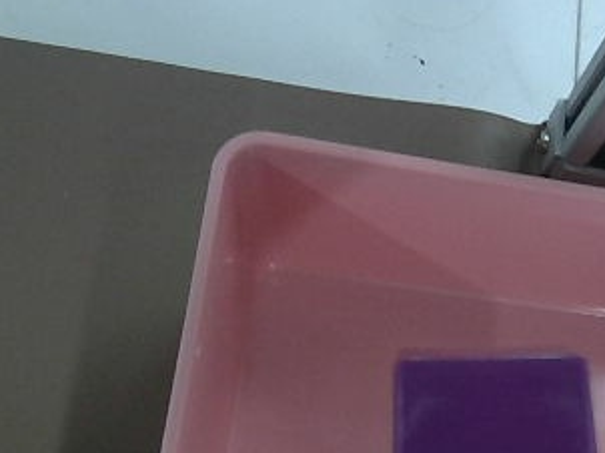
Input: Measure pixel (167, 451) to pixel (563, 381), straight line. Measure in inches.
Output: 5.7 in.
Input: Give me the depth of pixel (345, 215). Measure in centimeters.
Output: 32.3 cm.
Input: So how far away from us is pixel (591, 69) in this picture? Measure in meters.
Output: 0.342 m.
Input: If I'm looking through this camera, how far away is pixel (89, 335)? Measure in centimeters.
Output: 36.8 cm.
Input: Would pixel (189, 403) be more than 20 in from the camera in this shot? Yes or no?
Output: No.
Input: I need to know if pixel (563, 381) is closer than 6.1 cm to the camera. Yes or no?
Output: No.
